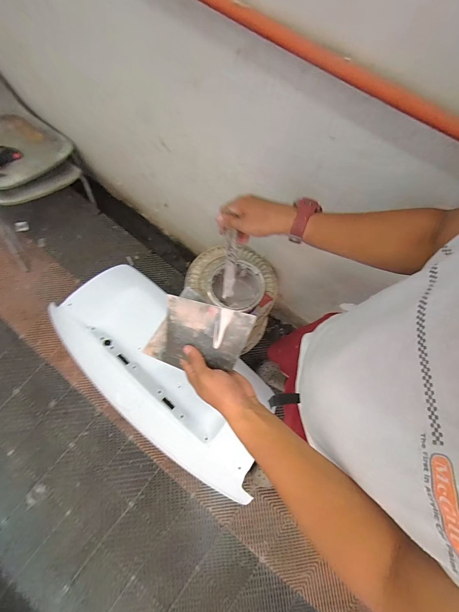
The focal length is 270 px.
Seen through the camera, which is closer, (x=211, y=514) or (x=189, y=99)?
(x=189, y=99)

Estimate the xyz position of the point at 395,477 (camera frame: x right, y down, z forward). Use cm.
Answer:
(15.8, 16.3, 25.7)

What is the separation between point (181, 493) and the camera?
4.168 ft

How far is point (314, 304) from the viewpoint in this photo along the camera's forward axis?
1.078 meters

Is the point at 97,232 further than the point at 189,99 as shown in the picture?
Yes

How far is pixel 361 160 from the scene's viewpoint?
454mm

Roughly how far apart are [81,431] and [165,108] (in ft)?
4.613

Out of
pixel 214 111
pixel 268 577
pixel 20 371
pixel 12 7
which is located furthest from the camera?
pixel 20 371

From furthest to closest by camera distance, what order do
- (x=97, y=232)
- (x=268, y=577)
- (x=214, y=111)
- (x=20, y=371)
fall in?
(x=97, y=232) > (x=20, y=371) > (x=268, y=577) > (x=214, y=111)

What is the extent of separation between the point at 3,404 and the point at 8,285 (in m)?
0.618

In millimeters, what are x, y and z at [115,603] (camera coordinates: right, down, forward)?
(-477, 1249, 1138)

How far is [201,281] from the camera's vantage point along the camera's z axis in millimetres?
999

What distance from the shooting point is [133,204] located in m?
1.593

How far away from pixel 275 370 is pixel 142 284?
77.6cm

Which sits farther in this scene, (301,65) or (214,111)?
(214,111)

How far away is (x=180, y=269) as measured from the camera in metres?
1.883

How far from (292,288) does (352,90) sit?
28.51 inches

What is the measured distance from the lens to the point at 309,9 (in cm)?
30.3

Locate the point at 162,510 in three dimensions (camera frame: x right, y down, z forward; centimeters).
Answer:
(-31.0, 94.2, 124.9)

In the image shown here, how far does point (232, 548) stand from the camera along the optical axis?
3.972 feet

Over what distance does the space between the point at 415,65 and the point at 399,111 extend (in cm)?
4.7

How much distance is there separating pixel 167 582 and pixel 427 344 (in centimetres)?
155.4

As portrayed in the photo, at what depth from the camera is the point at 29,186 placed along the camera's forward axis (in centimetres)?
127.3
